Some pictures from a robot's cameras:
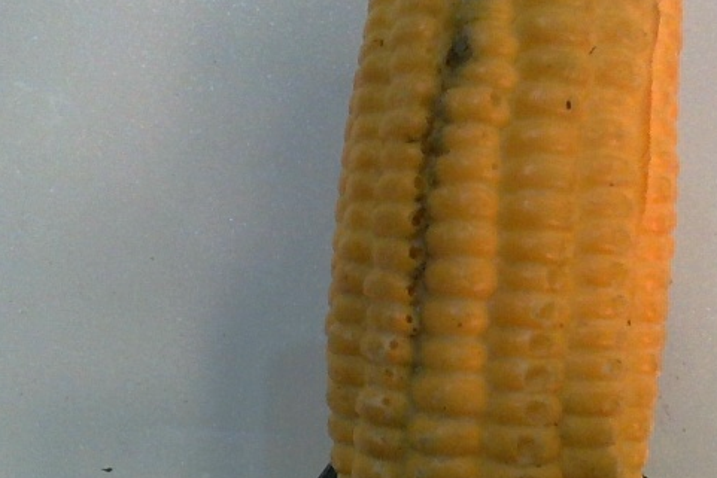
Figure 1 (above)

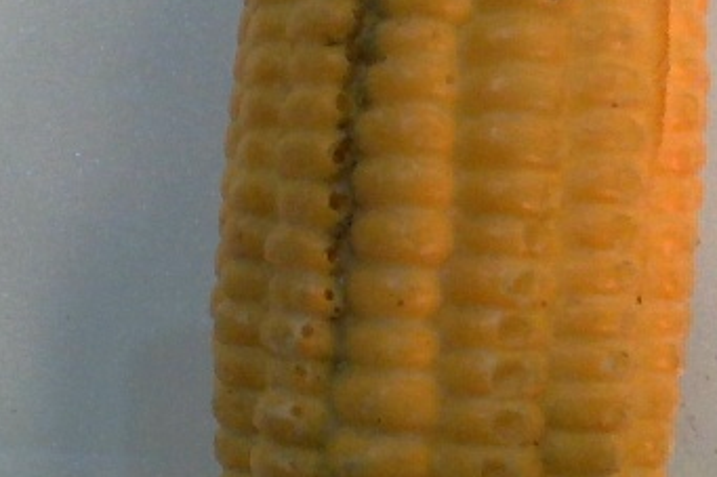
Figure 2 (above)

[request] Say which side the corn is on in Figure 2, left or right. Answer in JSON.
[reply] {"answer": "right"}
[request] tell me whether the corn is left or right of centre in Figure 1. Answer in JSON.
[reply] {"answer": "right"}
